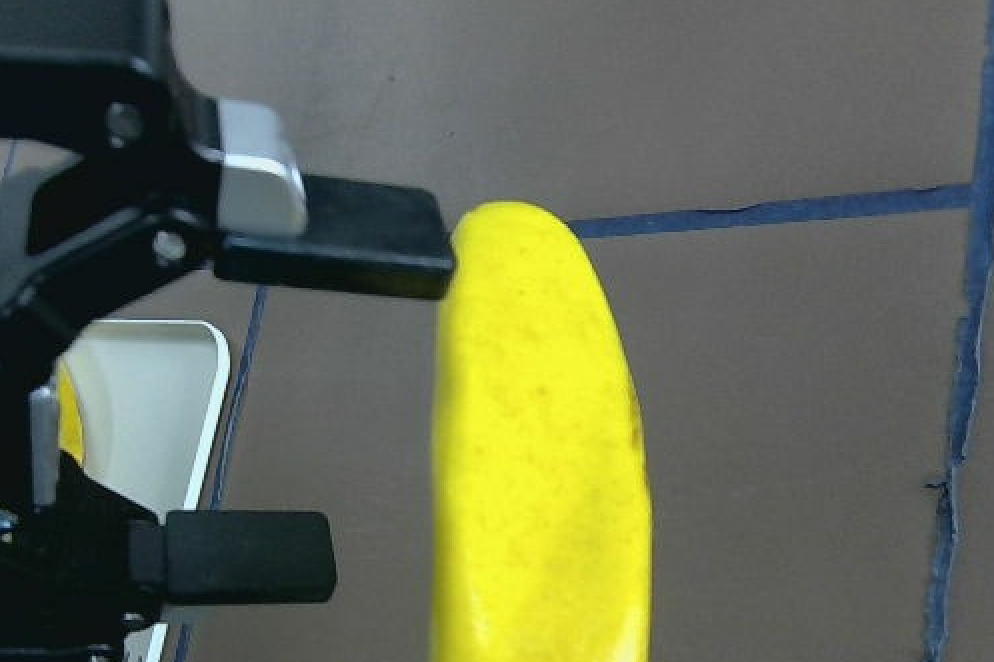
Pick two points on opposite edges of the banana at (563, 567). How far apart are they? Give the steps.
Physical span ~ 2.9 cm
Edge pixels: (436, 557), (648, 575)
Apparent span = sqrt((648 - 436)**2 + (575 - 557)**2) = 213 px
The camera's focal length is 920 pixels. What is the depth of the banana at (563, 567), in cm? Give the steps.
Depth = focal length * physical span / apparent span = 920 * 2.9 / 213 = 12.5 cm
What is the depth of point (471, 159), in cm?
51.1
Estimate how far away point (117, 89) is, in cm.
13.1
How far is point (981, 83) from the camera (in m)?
0.355
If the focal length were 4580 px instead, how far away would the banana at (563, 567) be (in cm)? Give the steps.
Depth = focal length * physical span / apparent span = 4580 * 2.9 / 213 = 62.4 cm
